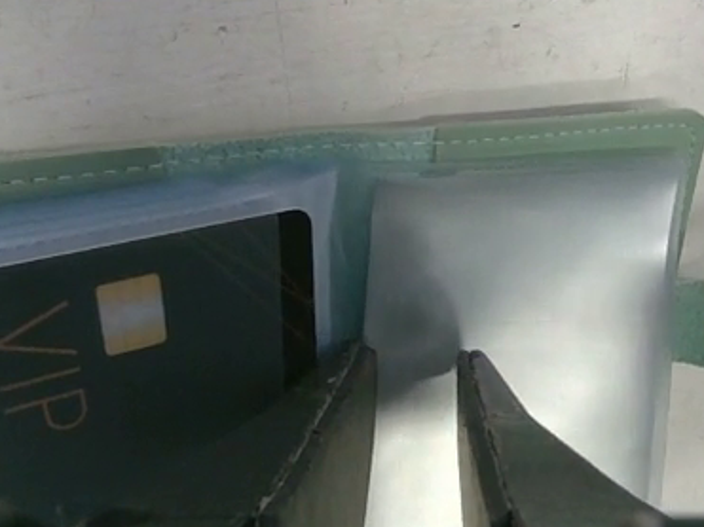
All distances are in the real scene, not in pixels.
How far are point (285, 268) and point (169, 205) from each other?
0.020 metres

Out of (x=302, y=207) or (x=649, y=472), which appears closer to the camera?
(x=302, y=207)

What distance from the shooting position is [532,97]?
0.148 metres

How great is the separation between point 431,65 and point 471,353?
0.049 m

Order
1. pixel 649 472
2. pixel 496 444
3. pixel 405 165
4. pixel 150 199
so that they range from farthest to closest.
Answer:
pixel 649 472
pixel 405 165
pixel 150 199
pixel 496 444

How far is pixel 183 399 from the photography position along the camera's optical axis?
4.87 inches

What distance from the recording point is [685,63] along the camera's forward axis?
161 mm

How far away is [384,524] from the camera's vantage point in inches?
6.55

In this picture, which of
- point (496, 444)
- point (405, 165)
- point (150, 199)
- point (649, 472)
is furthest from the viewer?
point (649, 472)

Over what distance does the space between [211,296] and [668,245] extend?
3.64 inches

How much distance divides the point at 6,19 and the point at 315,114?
4.5cm

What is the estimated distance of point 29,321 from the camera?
10.9 centimetres

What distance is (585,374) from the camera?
0.163 meters

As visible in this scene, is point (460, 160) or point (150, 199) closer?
point (150, 199)

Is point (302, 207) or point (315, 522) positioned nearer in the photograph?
point (315, 522)

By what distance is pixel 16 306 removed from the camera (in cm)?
10.8

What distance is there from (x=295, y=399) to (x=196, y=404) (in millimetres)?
19

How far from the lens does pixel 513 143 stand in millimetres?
149

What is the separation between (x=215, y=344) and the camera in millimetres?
123

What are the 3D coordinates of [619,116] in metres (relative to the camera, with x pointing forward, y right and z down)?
(0.157, 0.053, -0.029)

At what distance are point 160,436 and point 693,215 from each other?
12.5 centimetres

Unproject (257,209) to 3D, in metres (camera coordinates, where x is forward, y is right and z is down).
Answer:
(0.120, -0.013, -0.008)

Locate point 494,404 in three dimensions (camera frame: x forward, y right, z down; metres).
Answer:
(0.109, 0.019, 0.019)
